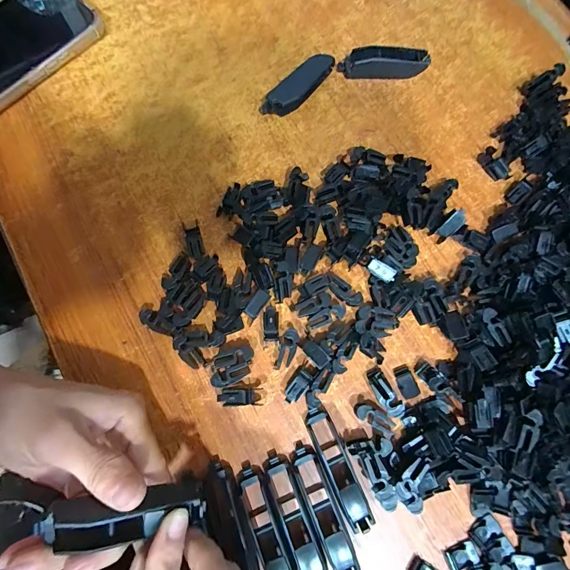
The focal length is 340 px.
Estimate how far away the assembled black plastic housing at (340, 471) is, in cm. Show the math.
Edge pixels: (313, 410), (366, 532)
True size ~ 8.5 cm
Size in pixels = sqrt((366 - 313)**2 + (532 - 410)**2) = 133 px
Depth = focal length * true size / size in pixels = 340 * 8.5 / 133 = 21.7 cm
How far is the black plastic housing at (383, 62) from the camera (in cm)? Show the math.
Edge pixels: (339, 62), (429, 63)
True size ~ 7.8 cm
Size in pixels = sqrt((429 - 339)**2 + (63 - 62)**2) = 90 px
Depth = focal length * true size / size in pixels = 340 * 7.8 / 90 = 29.5 cm
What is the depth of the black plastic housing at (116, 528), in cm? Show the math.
Edge pixels: (34, 532), (205, 505)
True size ~ 8.2 cm
Size in pixels = sqrt((205 - 34)**2 + (532 - 505)**2) = 173 px
Depth = focal length * true size / size in pixels = 340 * 8.2 / 173 = 16.1 cm
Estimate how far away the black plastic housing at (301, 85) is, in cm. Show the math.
Edge pixels: (264, 115), (329, 55)
True size ~ 7.4 cm
Size in pixels = sqrt((329 - 264)**2 + (115 - 55)**2) = 88 px
Depth = focal length * true size / size in pixels = 340 * 7.4 / 88 = 28.6 cm
